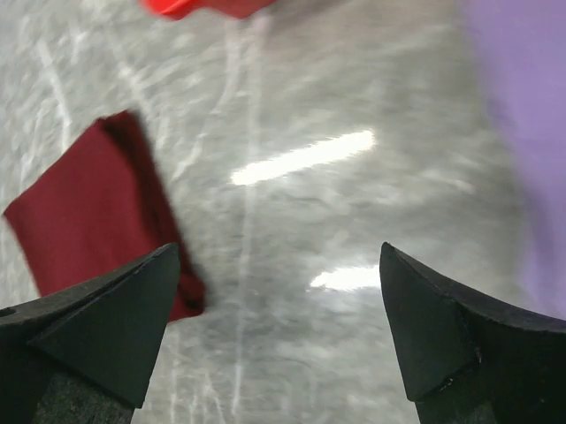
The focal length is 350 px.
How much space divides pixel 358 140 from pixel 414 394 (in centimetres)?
16.7

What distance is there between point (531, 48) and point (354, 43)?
100mm

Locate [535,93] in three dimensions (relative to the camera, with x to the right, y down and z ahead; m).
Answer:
(0.124, -0.060, 0.174)

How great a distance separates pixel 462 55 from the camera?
200 mm

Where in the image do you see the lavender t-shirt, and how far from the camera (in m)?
[522, 132], 0.180 m

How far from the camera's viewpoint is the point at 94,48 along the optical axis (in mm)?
344

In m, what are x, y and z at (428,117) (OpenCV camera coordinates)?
(0.086, -0.058, 0.214)

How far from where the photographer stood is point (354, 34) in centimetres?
22.6

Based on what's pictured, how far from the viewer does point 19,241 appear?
42.2cm

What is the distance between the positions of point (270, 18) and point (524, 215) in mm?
214

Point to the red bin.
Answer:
(203,3)

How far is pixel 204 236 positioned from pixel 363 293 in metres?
0.15

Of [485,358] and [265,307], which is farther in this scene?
[265,307]

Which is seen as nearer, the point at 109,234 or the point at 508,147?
the point at 508,147

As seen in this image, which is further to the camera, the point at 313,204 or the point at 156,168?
the point at 156,168

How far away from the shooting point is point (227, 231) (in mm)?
303

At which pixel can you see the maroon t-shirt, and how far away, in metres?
(88, 212), 0.352 metres

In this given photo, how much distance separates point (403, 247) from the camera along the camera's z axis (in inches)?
9.24

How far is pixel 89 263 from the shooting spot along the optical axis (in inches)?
14.36

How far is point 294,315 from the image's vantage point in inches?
11.23
